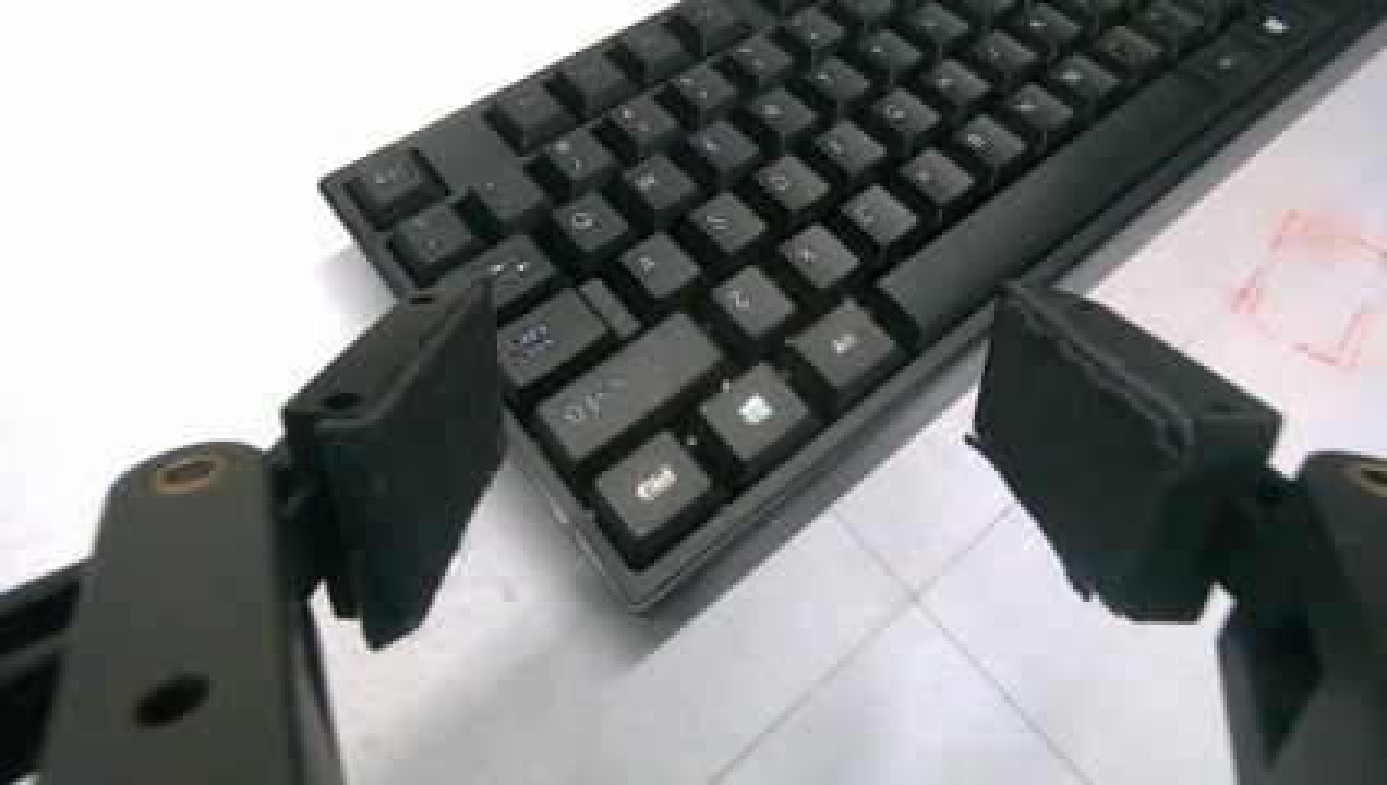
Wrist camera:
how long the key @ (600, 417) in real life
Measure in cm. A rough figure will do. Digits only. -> 4
